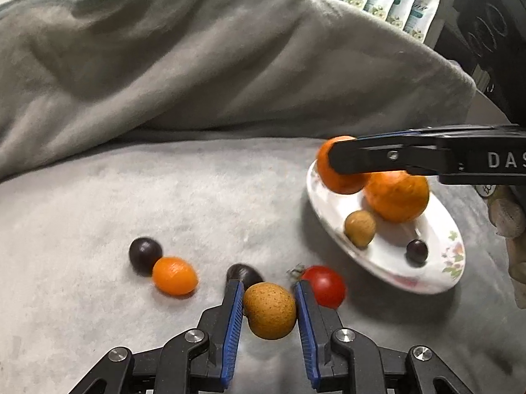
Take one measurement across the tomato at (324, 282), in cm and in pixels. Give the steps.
Actual span: about 3.2 cm
Opposite edges: (312, 265), (340, 305)
Apparent span = sqrt((340 - 312)^2 + (305 - 265)^2) = 49 px
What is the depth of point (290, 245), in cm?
20.0
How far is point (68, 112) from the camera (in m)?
0.181
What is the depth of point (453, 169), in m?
0.075
